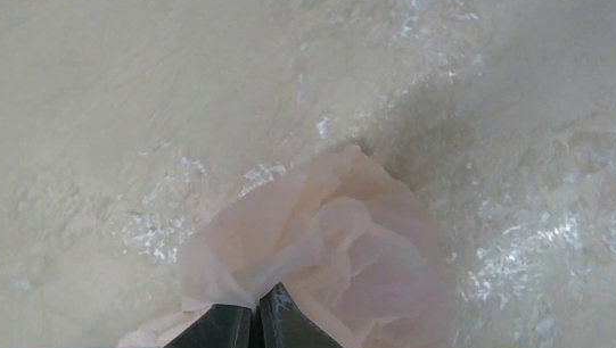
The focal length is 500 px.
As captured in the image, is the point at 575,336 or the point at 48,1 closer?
the point at 575,336

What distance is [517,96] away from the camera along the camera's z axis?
0.296m

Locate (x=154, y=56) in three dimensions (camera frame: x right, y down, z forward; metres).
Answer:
(-0.105, -0.080, 0.331)

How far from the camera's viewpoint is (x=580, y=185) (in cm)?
29.6

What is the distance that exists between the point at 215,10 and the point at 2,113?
18.5 cm

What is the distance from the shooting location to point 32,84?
350mm

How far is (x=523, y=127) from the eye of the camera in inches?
11.71

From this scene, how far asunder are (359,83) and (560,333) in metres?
0.195

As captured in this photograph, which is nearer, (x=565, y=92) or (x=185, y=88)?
(x=565, y=92)

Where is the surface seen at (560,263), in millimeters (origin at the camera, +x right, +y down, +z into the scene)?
(149, 53, 303)

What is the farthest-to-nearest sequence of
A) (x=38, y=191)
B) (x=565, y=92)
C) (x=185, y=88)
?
(x=38, y=191) → (x=185, y=88) → (x=565, y=92)

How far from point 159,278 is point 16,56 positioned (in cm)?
19.5

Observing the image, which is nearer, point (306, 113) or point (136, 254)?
point (306, 113)

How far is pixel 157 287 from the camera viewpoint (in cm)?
35.2

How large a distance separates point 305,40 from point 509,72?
0.120 meters

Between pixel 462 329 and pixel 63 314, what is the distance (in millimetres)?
297

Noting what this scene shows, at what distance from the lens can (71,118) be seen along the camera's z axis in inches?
13.68

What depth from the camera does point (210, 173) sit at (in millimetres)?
334

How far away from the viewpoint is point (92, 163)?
349mm

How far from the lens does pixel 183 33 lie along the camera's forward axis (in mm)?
325

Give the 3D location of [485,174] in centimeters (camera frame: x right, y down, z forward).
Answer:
(10.5, 0.1, 30.4)

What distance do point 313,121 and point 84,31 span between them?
17.4 centimetres

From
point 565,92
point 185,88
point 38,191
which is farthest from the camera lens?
point 38,191
